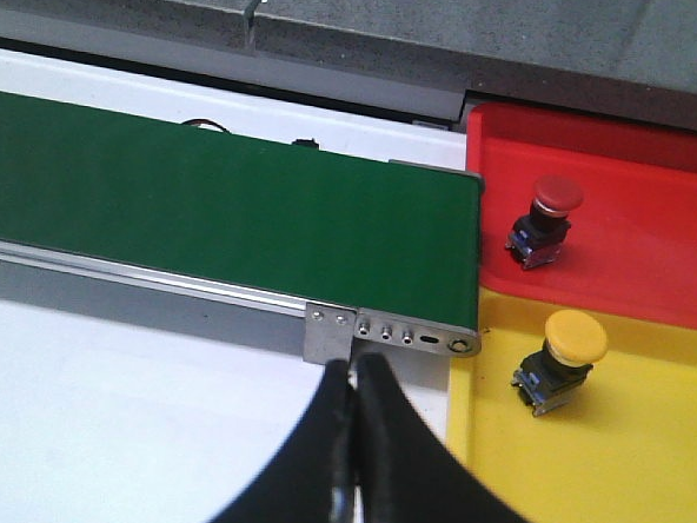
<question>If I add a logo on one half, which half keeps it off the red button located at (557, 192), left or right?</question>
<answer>left</answer>
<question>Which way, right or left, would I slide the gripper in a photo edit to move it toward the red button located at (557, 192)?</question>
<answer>right</answer>
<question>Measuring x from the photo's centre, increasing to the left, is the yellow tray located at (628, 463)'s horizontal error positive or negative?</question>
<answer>negative</answer>
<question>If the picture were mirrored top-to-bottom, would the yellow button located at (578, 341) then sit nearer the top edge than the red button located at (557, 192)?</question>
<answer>yes</answer>
